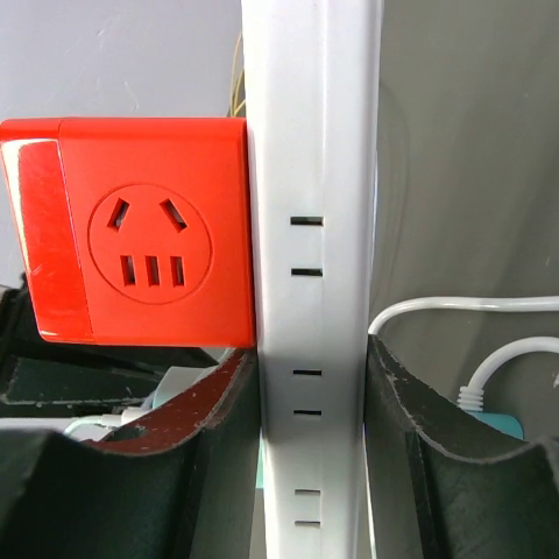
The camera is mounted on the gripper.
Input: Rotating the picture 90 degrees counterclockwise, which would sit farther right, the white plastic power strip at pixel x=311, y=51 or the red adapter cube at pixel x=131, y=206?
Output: The red adapter cube
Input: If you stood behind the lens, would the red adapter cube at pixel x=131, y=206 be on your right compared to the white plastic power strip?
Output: No
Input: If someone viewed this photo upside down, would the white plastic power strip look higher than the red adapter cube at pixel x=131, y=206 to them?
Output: No
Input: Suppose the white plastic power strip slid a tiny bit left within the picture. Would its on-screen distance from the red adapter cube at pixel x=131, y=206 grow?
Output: No
